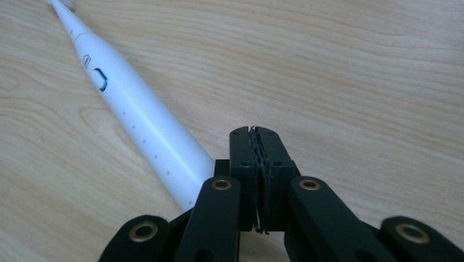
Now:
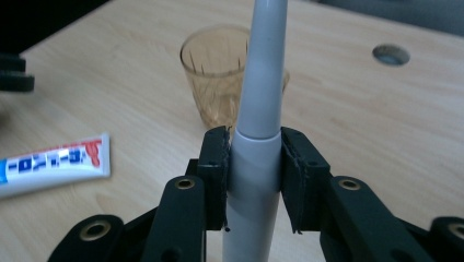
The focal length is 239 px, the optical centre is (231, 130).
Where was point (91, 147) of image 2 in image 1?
out of view
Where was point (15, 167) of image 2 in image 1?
out of view
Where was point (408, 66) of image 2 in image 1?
out of view
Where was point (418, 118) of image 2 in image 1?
out of view
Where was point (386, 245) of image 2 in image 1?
on the gripper
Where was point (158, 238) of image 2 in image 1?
on the gripper
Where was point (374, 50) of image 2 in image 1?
out of view
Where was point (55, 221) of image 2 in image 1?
out of view
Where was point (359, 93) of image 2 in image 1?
out of view
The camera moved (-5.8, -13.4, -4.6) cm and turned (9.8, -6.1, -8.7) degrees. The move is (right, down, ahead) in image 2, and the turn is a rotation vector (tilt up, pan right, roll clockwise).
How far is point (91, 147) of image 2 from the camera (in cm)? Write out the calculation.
Same point in image 1: out of view, so can't triangulate
Estimated depth ≈ 27.7 cm
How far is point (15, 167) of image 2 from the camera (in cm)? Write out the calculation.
Same point in image 1: out of view, so can't triangulate
Estimated depth ≈ 25.2 cm
